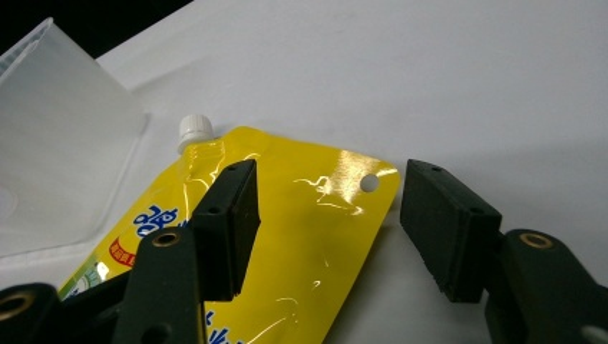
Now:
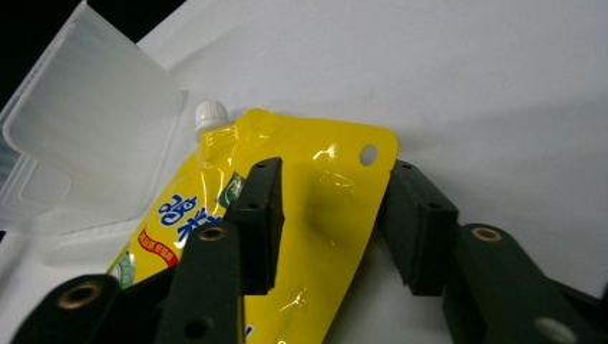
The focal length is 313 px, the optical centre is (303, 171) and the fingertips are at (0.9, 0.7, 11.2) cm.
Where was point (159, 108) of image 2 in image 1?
[120, 129]
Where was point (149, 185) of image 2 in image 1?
[104, 207]
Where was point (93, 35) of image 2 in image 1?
[57, 52]
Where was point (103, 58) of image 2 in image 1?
[66, 76]
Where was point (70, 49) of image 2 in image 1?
[31, 64]
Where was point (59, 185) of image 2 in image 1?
[5, 203]
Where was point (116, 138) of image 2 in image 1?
[71, 156]
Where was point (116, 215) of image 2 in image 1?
[62, 238]
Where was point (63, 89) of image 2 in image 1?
[18, 103]
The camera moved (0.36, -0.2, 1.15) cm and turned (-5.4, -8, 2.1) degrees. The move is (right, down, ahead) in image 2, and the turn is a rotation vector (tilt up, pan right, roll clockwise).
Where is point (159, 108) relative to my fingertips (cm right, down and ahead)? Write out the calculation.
In image 1: (120, 129)
Lens distortion: small
Without the rotation = (120, 129) rotated by (5.4, 8, -2.1) degrees = (170, 108)
Disparity in x = 170 - 159 = 11 px
Pixels from centre = 170 - 303 = -133 px
Depth = (focal length · move right - pixels from centre · move ahead) / disparity = (313 · 0.36 - (-133) · 1.15) / 11 = (112.68 - (-152.95)) / 11 = 265.63 / 11 = 24.1 cm
Right of the camera = (x - centre x) · depth / focal length = (159 - 303) · 24.1 / 313 = -11.1 cm
Down from the camera = (y - centre y) · depth / focal length = (108 - 171) · 24.1 / 313 = -4.9 cm
Offset = (right, down, depth) - fingertips = (-11.1, -4.9, 24.1) - (0.9, 0.7, 11.2) = (-12.0, -5.6, 12.9) cm
Between the fingers? no
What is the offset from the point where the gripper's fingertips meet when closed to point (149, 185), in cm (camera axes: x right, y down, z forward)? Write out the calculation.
In image 1: (104, 207)
Lens distortion: small, but the point shifts too little to triangulate reliably
Estimated depth ≈ 23.1 cm
Right of the camera = (x - centre x) · depth / focal length = (149 - 303) · 23.1 / 313 = -11.4 cm
Down from the camera = (y - centre y) · depth / focal length = (185 - 171) · 23.1 / 313 = 1.0 cm
Offset = (right, down, depth) - fingertips = (-11.4, 1.0, 23.1) - (0.9, 0.7, 11.2) = (-12.3, 0.3, 11.9) cm
Between the fingers? no
